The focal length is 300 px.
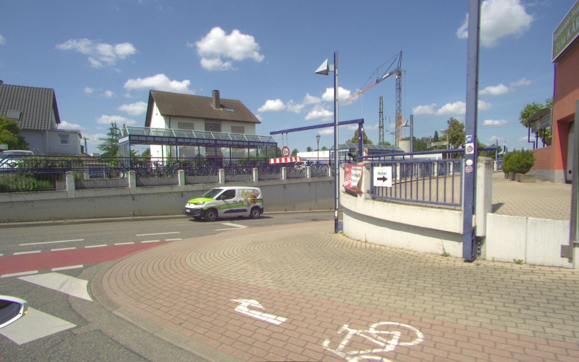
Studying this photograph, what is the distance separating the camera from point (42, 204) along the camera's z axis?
1294 centimetres

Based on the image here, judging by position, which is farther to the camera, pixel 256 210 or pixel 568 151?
pixel 256 210

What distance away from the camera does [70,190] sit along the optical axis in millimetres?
13572

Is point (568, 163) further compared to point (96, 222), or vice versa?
point (96, 222)

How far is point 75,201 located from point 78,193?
1.30ft

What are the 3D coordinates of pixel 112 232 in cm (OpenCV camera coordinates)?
(-644, 160, 1074)

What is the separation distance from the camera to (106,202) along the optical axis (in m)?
14.6

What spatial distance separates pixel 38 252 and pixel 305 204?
17.8m

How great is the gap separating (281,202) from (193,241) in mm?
13298

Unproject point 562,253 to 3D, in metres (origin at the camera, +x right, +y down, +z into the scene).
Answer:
(3.56, 0.84, 3.85)

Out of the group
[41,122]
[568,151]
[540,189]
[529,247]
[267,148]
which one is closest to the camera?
[529,247]

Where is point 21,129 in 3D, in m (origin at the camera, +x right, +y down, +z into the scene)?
(-22.46, -4.55, 24.78)

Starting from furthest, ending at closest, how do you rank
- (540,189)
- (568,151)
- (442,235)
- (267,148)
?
(267,148)
(568,151)
(540,189)
(442,235)

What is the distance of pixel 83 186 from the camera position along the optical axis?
14.0m

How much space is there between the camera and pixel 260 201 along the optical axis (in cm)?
1744

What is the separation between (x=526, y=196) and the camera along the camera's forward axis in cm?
751

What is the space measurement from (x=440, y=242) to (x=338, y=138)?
16.6ft

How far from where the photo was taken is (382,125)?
1823 inches

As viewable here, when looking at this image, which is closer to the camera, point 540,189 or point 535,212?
point 535,212

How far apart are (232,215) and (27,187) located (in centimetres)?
894

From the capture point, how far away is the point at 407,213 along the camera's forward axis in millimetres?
5528

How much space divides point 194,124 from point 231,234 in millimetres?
28565

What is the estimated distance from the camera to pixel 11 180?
502 inches
